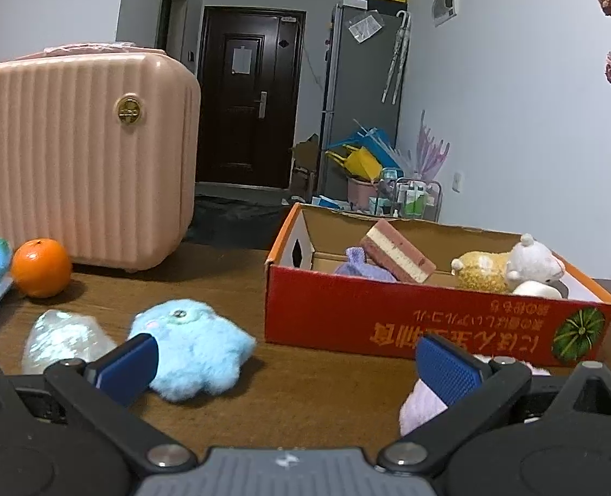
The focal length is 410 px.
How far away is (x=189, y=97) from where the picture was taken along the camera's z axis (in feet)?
1.32

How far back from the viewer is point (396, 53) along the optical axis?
2.69 m

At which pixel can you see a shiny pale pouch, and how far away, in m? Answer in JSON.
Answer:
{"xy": [65, 344], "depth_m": 0.196}

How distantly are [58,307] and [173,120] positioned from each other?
0.698 feet

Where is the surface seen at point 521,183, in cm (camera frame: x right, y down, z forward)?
(73.7, -21.6, 123.4)

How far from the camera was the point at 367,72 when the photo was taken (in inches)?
108.21

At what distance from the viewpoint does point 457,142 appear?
1806 millimetres

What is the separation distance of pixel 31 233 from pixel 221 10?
4649 mm

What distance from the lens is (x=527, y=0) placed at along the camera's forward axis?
3.587 feet

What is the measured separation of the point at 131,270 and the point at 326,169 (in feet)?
8.55

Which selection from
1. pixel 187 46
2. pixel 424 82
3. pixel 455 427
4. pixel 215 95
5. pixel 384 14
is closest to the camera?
pixel 455 427

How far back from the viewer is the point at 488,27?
1426 millimetres

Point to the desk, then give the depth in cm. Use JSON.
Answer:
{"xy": [335, 396], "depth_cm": 27.2}

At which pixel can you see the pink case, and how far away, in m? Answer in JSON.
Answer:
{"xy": [73, 162], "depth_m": 0.358}

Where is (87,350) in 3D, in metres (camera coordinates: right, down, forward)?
(-0.123, 0.059, 0.201)

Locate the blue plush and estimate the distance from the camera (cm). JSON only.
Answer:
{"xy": [196, 347], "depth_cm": 25.9}

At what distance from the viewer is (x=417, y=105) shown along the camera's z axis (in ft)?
8.05

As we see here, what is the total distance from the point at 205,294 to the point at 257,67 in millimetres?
4484

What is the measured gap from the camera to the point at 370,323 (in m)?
0.31

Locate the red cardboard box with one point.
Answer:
(431, 325)

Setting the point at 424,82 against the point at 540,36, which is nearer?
the point at 540,36

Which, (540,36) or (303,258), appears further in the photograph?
(540,36)
